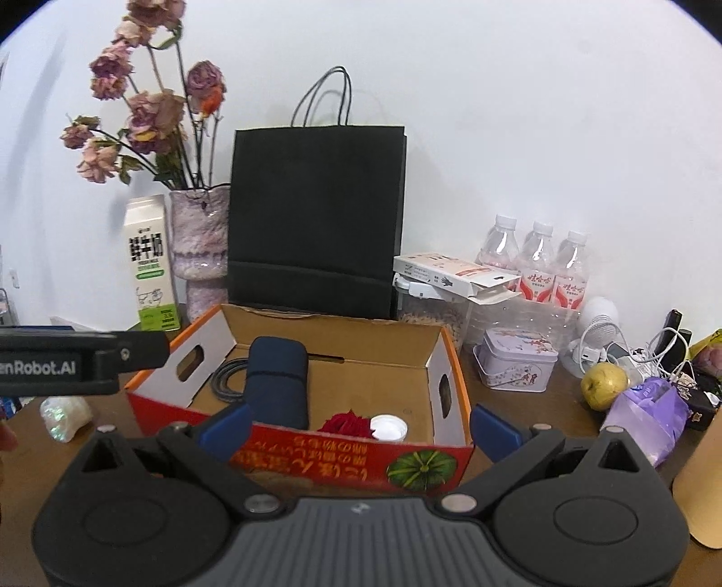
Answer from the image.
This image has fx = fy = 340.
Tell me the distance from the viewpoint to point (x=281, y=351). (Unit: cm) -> around 39.0 centimeters
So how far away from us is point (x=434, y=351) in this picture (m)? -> around 0.453 meters
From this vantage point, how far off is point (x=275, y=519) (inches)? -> around 2.0 inches
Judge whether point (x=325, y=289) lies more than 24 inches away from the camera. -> no
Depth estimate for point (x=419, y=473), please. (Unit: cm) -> around 26.2 centimeters
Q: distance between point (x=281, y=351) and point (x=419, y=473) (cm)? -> around 21.5 centimeters
